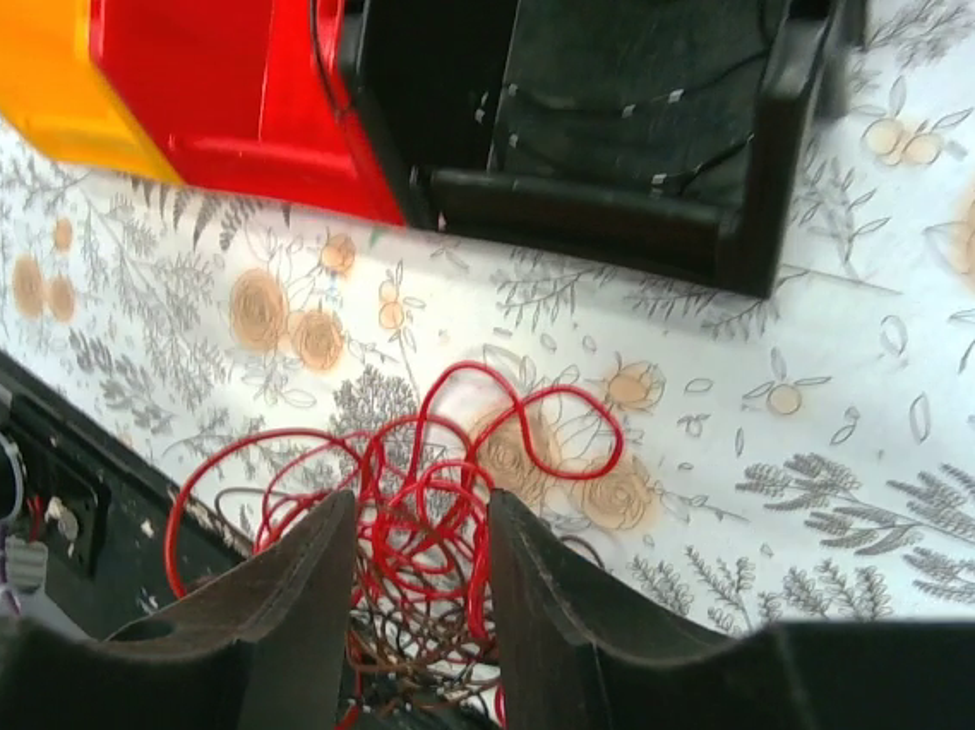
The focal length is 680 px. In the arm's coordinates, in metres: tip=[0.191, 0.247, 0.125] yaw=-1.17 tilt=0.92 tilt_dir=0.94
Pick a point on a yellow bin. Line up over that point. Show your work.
Yellow bin: pixel (21, 50)
Spot straight below the gripper: (598, 441)
Offset right in the picture ≈ -0.271 m
Offset up in the picture ≈ 0.176 m
Picture right, in the arm's axes = (cos(yaw), sin(yaw)) = (cos(-1.17), sin(-1.17)) = (0.390, -0.921)
Picture up, in the arm's axes = (-sin(yaw), cos(yaw)) = (0.921, 0.390)
Move = offset right × picture right + offset up × picture up = -0.271 × (0.390, -0.921) + 0.176 × (0.921, 0.390) = (0.056, 0.318) m
New position = tip + move = (0.191, 0.247) + (0.056, 0.318) = (0.247, 0.565) m
Distance to move = √(0.056² + 0.318²) = 0.323 m
Lined up before moving (within 0.02 m)? 0.323 ≥ 0.02, so no
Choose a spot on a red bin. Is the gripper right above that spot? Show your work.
Red bin: pixel (218, 77)
Spot straight below the gripper: (598, 441)
Offset right in the picture ≈ -0.154 m
Offset up in the picture ≈ 0.144 m
Picture right, in the arm's axes = (cos(yaw), sin(yaw)) = (cos(-1.17), sin(-1.17)) = (0.390, -0.921)
Picture up, in the arm's axes = (-sin(yaw), cos(yaw)) = (0.921, 0.390)
Move = offset right × picture right + offset up × picture up = -0.154 × (0.390, -0.921) + 0.144 × (0.921, 0.390) = (0.073, 0.198) m
New position = tip + move = (0.191, 0.247) + (0.073, 0.198) = (0.264, 0.445) m
Distance to move = √(0.073² + 0.198²) = 0.211 m
Lined up (within 0.02 m)? 0.211 ≥ 0.02, so no
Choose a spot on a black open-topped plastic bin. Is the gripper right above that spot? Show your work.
Black open-topped plastic bin: pixel (626, 132)
Spot straight below the gripper: (598, 441)
Offset right in the picture ≈ 0.009 m
Offset up in the picture ≈ 0.104 m
Picture right, in the arm's axes = (cos(yaw), sin(yaw)) = (cos(-1.17), sin(-1.17)) = (0.390, -0.921)
Picture up, in the arm's axes = (-sin(yaw), cos(yaw)) = (0.921, 0.390)
Move = offset right × picture right + offset up × picture up = 0.009 × (0.390, -0.921) + 0.104 × (0.921, 0.390) = (0.099, 0.032) m
New position = tip + move = (0.191, 0.247) + (0.099, 0.032) = (0.290, 0.279) m
Distance to move = √(0.099² + 0.032²) = 0.104 m
Lined up (within 0.02 m)? 0.104 ≥ 0.02, so no
